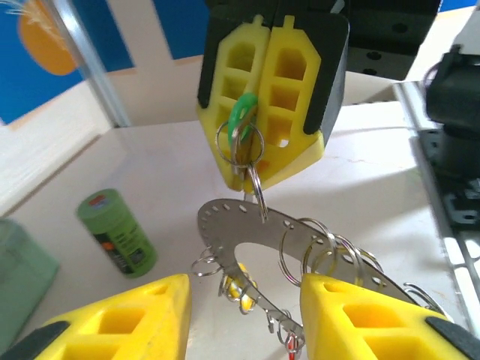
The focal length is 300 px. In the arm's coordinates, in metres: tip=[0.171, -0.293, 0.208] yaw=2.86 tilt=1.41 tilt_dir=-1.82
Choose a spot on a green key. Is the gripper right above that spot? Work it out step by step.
Green key: at (241, 112)
Going straight down, the gripper lands: below the picture
Error right in the picture ≈ 0.010 m
Error up in the picture ≈ 0.041 m
Picture right, in the arm's axes = (cos(yaw), sin(yaw)) = (cos(2.86), sin(2.86)) = (-0.961, 0.278)
Picture up, in the arm's axes = (-sin(yaw), cos(yaw)) = (-0.278, -0.961)
Move = error right × picture right + error up × picture up = 0.010 × (-0.961, 0.278) + 0.041 × (-0.278, -0.961) = (-0.021, -0.037) m
Goal = tip + move = (0.171, -0.293) + (-0.021, -0.037) = (0.150, -0.330) m
Length of the move = √((-0.021)² + (-0.037)²) = 0.043 m
Lined up (within 0.02 m)? 0.043 ≥ 0.02, so no
